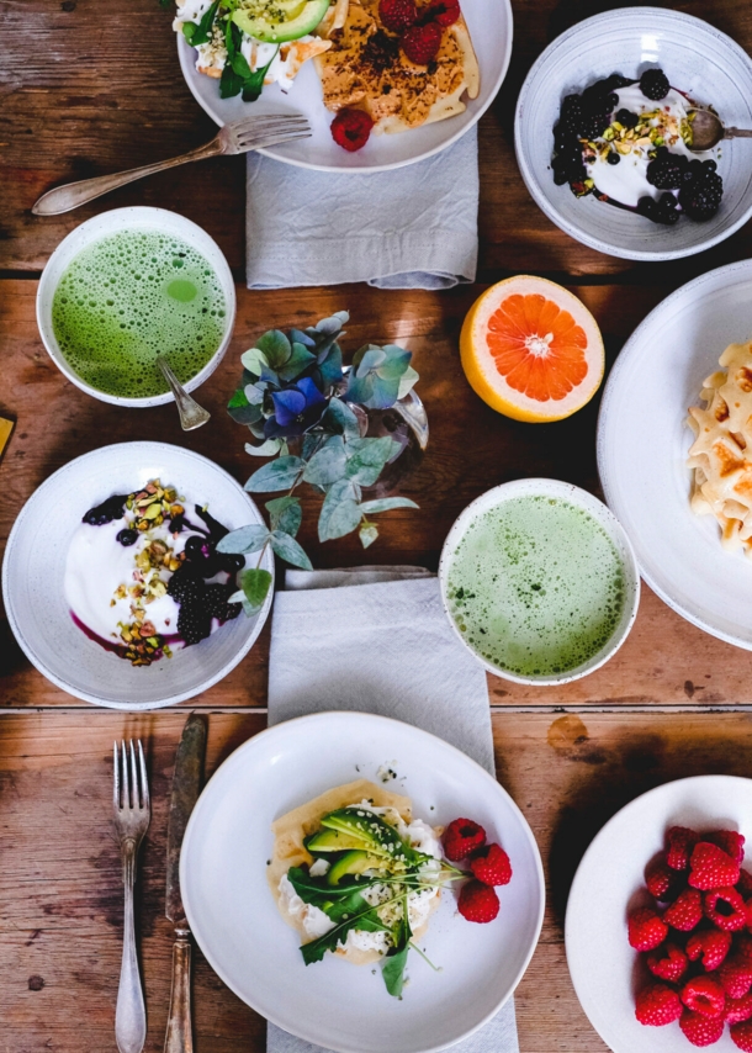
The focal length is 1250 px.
Operator: What's the overall length of the silver fork located at column 218, row 146? Measure in inches. No need to be exact. Leave out the unit.
Robot: 8
Operator: So how long's the eucalyptus sprig? Measure in inches. No need to be exact. Leave out the unit.
Robot: 7
Operator: How much distance lies between the silver fork located at column 218, row 146 and the eucalyptus sprig located at column 316, row 437, point to point? Measure in inches. No need to be exact. Leave out the unit.
Robot: 10
